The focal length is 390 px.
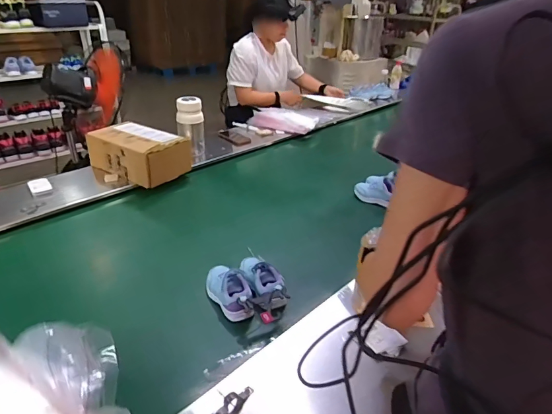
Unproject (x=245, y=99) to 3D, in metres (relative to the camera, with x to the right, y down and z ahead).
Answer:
(-0.154, -0.530, 1.938)

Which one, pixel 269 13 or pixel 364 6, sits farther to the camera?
pixel 364 6

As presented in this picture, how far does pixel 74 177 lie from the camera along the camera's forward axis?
123.3 centimetres

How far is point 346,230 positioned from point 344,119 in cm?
96.6

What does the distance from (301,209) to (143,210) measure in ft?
1.591

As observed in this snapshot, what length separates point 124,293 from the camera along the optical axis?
117.0cm

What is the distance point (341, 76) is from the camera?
240.8 centimetres

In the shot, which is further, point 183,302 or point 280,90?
point 280,90

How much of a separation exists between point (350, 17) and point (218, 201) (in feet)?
5.321

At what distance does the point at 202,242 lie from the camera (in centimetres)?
119.6

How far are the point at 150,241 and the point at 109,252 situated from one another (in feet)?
0.400

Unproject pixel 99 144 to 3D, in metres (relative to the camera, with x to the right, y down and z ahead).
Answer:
(-0.579, -0.203, 1.263)

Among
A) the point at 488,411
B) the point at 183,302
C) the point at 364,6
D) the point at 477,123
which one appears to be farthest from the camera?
the point at 364,6

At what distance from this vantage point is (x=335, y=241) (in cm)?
107.9

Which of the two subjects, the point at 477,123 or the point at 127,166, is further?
the point at 127,166

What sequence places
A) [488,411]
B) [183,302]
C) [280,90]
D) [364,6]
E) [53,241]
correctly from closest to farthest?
1. [488,411]
2. [53,241]
3. [183,302]
4. [280,90]
5. [364,6]

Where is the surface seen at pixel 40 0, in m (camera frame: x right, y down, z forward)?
(-1.168, -1.021, 1.915)

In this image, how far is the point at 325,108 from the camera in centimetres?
198.5

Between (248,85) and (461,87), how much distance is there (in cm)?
169.0

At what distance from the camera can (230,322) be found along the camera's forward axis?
0.772 meters

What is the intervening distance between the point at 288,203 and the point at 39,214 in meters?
0.708

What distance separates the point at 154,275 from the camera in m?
1.191

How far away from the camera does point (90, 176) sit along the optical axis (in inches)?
50.24
